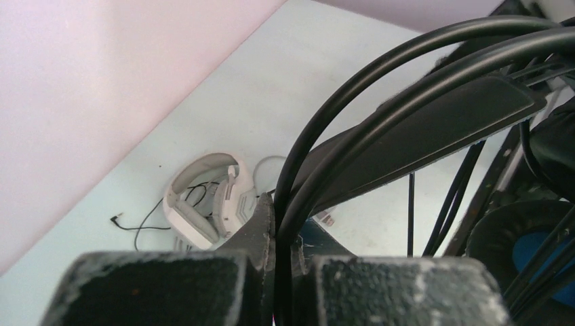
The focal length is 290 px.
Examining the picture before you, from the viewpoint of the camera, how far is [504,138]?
57.7cm

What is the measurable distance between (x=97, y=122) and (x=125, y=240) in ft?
0.879

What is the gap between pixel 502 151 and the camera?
1.834 ft

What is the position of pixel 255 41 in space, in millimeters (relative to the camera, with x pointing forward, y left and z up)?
(846, 100, 354)

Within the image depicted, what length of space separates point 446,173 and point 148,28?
69.3 centimetres

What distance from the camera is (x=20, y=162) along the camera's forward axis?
56.3 cm

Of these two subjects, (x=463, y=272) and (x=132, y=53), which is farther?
(x=132, y=53)

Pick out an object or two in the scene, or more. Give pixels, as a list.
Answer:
- wide band (434, 122)

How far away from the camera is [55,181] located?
63.0 cm

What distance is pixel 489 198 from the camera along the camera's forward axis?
20.53 inches

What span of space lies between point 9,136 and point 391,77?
79.2 centimetres

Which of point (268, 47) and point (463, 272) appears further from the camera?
point (268, 47)

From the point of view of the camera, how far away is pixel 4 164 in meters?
0.544

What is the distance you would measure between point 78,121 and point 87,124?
0.060ft

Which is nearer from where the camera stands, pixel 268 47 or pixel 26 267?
pixel 26 267

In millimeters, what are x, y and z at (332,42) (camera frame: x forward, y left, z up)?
(791, -117, 329)

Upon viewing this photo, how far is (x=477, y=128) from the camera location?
0.088 m

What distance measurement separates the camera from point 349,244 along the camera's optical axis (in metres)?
0.534
